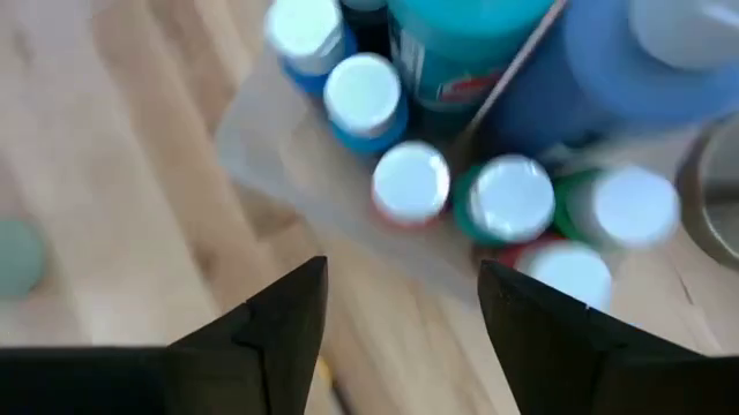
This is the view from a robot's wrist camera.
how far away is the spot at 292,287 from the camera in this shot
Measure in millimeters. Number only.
83
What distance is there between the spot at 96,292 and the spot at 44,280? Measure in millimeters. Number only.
39
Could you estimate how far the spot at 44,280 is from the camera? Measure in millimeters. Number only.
252
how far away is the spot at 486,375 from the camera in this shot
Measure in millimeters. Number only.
222
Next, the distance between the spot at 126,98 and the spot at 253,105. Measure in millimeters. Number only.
90
